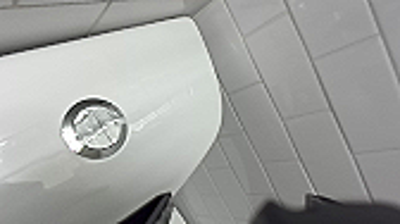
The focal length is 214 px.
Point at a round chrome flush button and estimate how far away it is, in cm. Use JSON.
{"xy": [94, 127], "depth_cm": 20.9}
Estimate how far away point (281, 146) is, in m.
0.39
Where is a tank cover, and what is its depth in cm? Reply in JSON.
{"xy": [148, 72], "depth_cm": 26.4}
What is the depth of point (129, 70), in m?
0.25
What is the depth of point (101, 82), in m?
0.22
